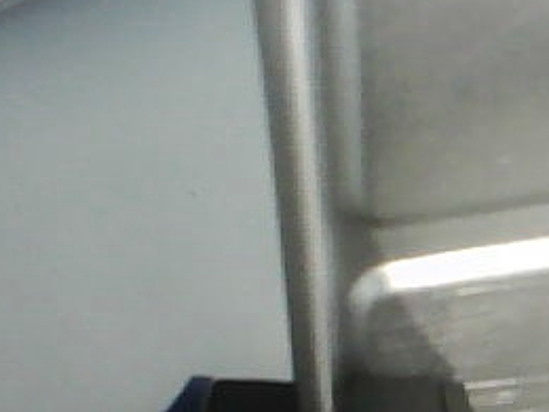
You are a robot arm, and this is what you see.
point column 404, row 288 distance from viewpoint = 112mm
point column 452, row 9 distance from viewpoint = 108mm
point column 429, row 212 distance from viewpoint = 116mm
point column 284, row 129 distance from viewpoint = 104mm
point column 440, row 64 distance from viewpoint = 112mm
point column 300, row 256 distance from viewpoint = 107mm
